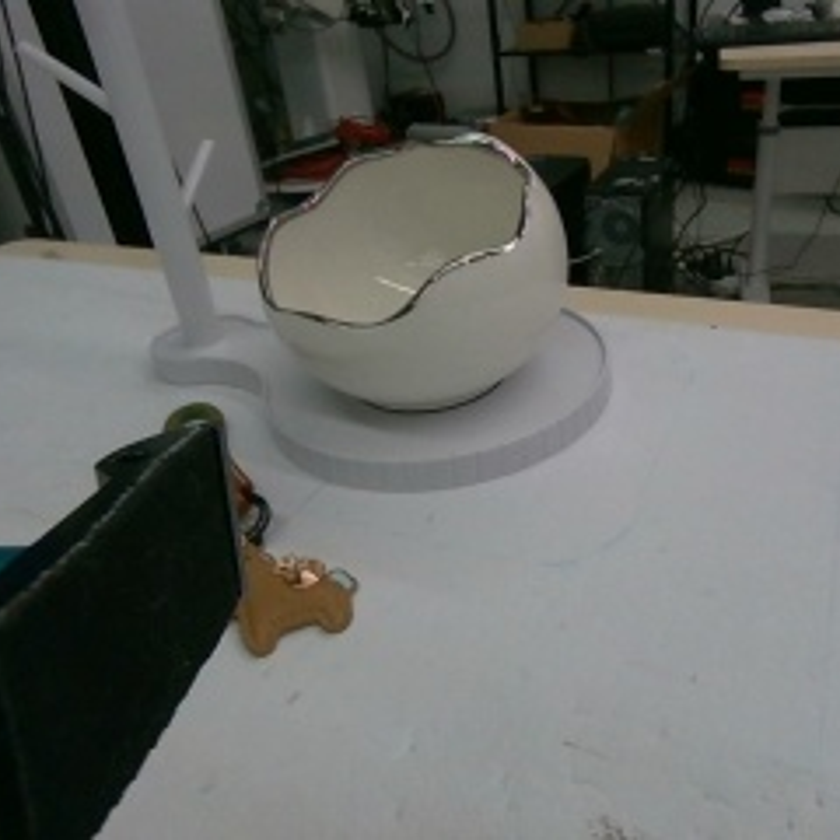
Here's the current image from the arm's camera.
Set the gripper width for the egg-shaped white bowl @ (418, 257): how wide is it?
I'd estimate 12.1 cm.
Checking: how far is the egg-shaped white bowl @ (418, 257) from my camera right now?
38.1 cm from the camera.
